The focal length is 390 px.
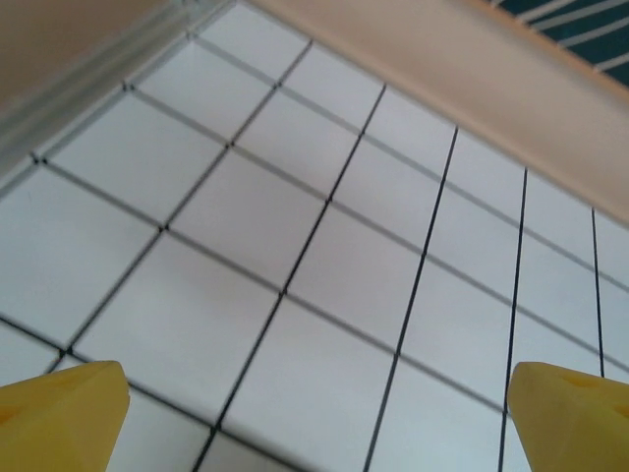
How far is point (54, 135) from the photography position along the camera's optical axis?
0.291m

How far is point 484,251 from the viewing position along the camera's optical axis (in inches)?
14.97

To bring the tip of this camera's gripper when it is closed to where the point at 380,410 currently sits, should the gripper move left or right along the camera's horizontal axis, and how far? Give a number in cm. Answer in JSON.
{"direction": "right", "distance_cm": 4.7}

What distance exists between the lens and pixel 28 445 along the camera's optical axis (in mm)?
64

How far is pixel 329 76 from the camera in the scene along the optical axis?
1.417ft

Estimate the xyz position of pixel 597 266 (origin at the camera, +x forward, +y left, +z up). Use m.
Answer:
(0.427, -0.316, -0.032)

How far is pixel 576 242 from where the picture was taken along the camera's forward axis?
436mm

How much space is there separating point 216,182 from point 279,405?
0.579 feet

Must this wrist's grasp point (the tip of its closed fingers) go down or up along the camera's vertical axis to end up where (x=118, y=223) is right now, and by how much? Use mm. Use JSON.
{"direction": "up", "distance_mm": 44}

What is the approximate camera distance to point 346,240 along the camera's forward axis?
0.332m

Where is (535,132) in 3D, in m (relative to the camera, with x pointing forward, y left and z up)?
(0.469, -0.271, 0.129)

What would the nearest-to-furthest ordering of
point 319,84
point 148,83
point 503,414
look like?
1. point 503,414
2. point 148,83
3. point 319,84

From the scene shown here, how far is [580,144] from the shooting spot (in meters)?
0.460

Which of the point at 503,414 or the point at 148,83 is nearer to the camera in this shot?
the point at 503,414

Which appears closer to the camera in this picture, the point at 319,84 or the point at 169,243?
the point at 169,243

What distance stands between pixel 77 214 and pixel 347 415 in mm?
231

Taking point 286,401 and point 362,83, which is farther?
point 362,83

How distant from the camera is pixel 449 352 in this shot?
313 mm

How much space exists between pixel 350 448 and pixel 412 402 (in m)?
0.059

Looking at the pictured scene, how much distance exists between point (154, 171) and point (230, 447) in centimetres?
20.6

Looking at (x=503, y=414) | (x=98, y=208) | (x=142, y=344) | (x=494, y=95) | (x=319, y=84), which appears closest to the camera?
(x=142, y=344)

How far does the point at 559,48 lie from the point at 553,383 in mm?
444

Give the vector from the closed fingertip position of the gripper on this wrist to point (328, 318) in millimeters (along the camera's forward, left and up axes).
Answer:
(199, -11, -26)

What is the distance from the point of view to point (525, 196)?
1.461 feet

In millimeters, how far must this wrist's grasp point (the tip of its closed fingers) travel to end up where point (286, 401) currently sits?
178

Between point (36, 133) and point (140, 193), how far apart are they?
3.47 inches

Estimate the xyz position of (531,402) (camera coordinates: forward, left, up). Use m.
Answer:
(0.085, -0.048, -0.036)
